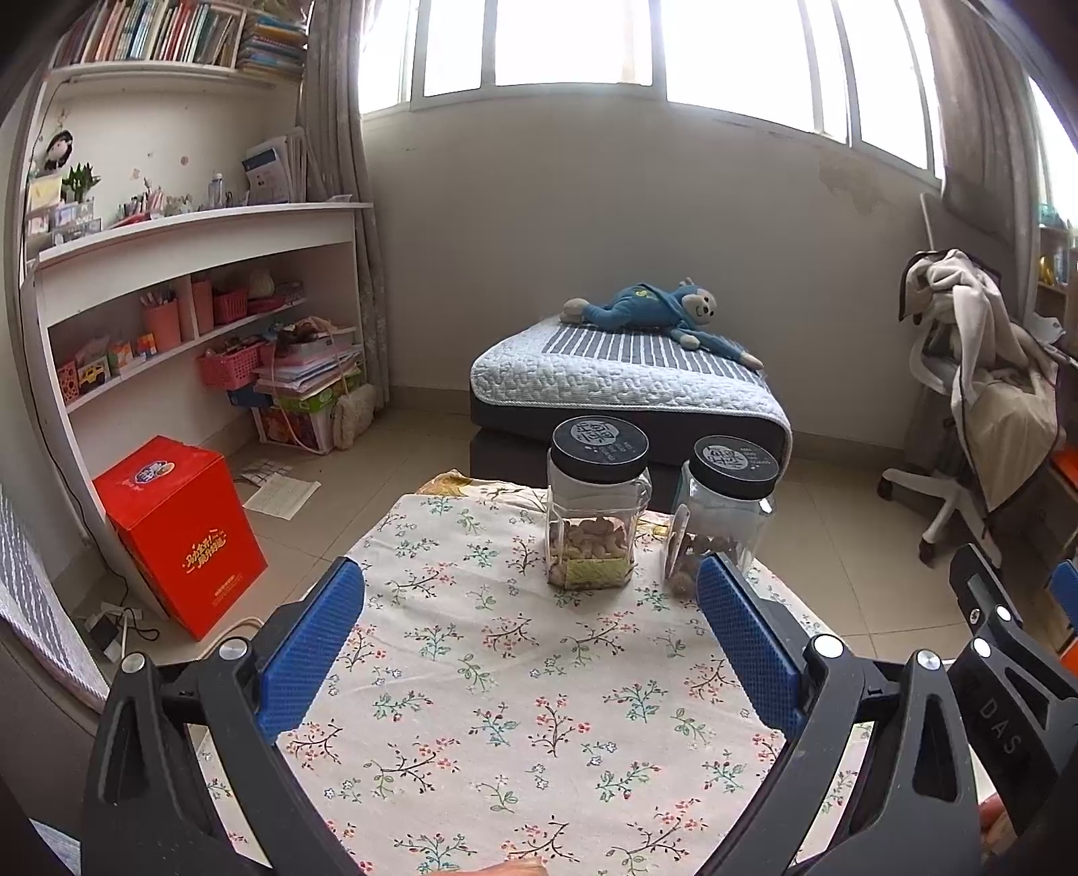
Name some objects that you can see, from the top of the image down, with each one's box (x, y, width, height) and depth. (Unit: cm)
1. blue monkey plush toy: [560, 279, 203, 91]; 88.0 cm
2. pink plastic basket: [213, 288, 35, 37]; 91.3 cm
3. pink plastic basket: [197, 345, 63, 45]; 97.5 cm
4. clear jar with black lid: [547, 415, 105, 175]; 35.9 cm
5. clear jar with black lid: [664, 436, 116, 156]; 35.2 cm

